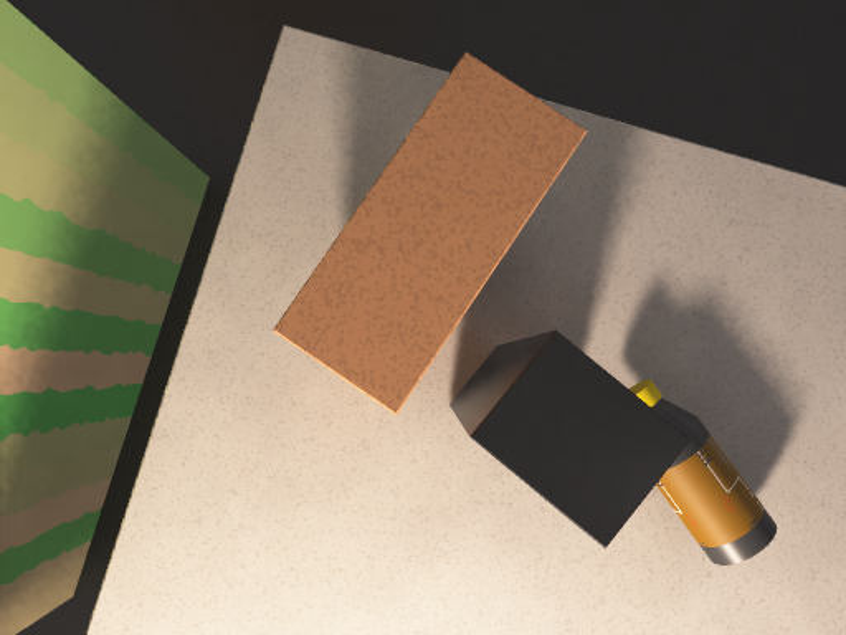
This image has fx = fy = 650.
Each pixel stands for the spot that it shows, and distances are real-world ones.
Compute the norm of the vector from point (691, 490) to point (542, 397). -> 23.1 centimetres.
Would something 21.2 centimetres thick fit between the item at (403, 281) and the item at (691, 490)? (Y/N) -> N.
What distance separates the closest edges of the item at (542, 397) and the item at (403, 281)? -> 3.1 centimetres.
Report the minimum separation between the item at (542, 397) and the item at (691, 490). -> 2.7 centimetres.
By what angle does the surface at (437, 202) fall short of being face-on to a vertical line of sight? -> 0 degrees.
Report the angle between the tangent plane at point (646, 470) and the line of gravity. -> 90 degrees.
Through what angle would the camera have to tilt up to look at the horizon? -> 86 degrees.
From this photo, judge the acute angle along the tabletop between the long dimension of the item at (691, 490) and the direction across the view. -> 55 degrees.
